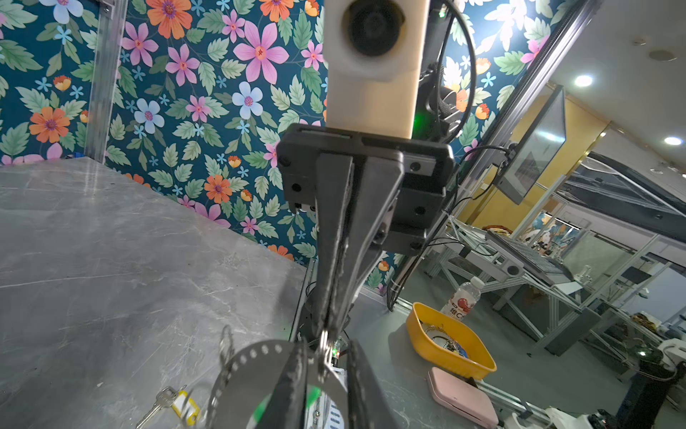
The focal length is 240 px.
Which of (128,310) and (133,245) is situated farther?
(133,245)

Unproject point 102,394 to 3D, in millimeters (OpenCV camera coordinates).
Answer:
(-290, 213, 306)

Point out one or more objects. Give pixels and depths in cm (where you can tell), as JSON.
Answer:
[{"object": "yellow tub", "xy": [449, 341]}, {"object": "pink case", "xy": [462, 399], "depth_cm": 55.3}, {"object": "keyring", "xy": [187, 408]}]

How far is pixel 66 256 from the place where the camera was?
42.8 cm

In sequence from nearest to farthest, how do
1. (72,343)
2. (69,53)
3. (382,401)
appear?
(382,401)
(72,343)
(69,53)

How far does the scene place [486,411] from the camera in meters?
0.556

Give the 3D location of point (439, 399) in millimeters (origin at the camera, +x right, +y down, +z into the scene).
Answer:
(252, 388, 545)

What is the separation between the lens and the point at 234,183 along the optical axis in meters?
0.752

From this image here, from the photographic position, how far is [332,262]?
0.109m

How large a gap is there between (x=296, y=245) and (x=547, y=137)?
2.372 feet

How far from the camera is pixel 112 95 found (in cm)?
68.1

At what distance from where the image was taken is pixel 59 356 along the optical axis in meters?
0.316

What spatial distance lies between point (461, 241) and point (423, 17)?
741 mm

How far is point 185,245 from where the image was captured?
0.587 metres

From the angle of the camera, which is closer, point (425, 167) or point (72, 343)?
point (425, 167)

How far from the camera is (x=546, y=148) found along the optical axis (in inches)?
24.06

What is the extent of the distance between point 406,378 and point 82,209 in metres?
0.815

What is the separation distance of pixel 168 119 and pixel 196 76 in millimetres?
147
